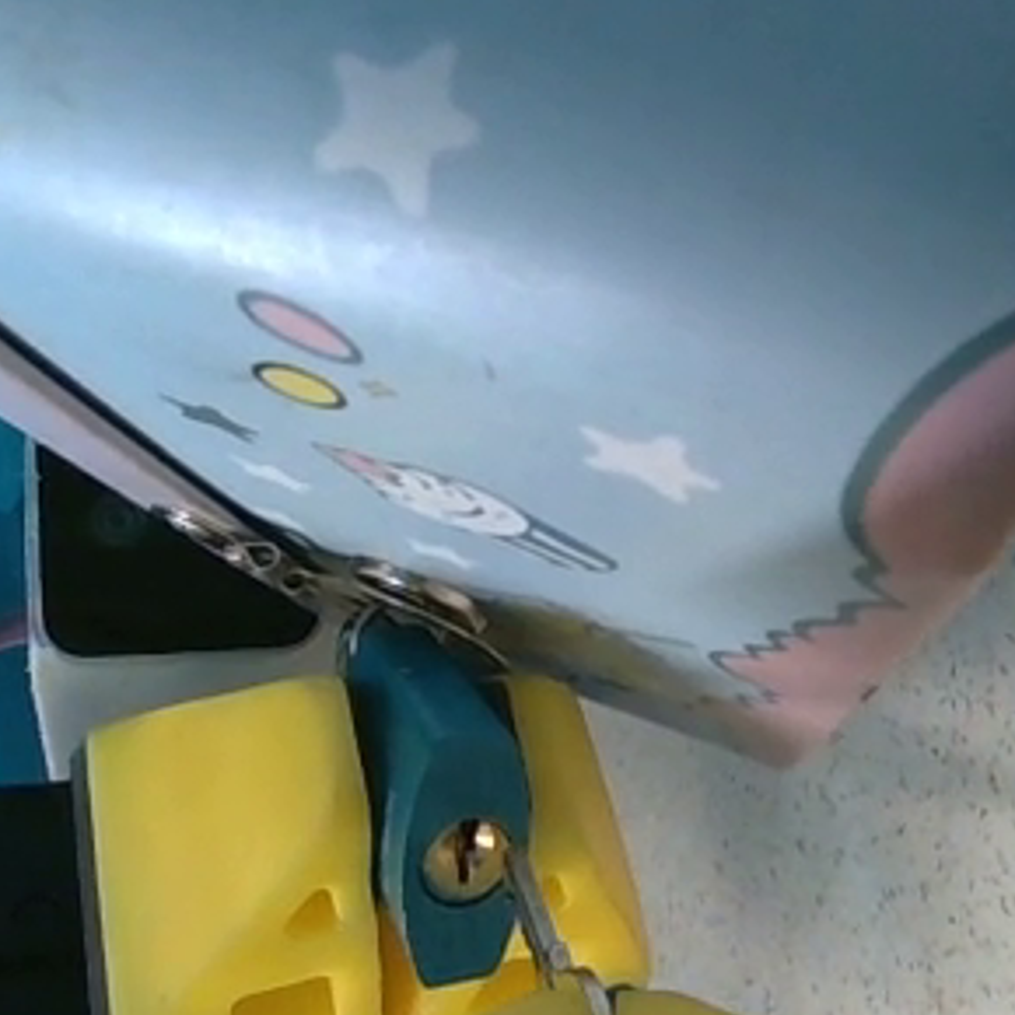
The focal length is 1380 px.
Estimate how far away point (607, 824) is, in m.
0.146
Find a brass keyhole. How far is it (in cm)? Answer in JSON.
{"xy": [467, 855], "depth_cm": 12.0}
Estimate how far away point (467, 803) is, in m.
0.117
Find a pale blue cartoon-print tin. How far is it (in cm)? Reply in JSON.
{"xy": [516, 124], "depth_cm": 6.1}
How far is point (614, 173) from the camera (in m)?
0.061
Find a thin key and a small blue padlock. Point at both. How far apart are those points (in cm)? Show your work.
Thin key: pixel (547, 939), depth ~ 12.9 cm
Small blue padlock: pixel (432, 754), depth ~ 11.4 cm
Offset in the image plane ~ 2.2 cm
Depth offset = 12.9 - 11.4 = 1.5 cm
Straight-line distance = sqrt(offset in the image plane**2 + depth offset**2) = sqrt(2.2**2 + 1.5**2) = 2.7 cm
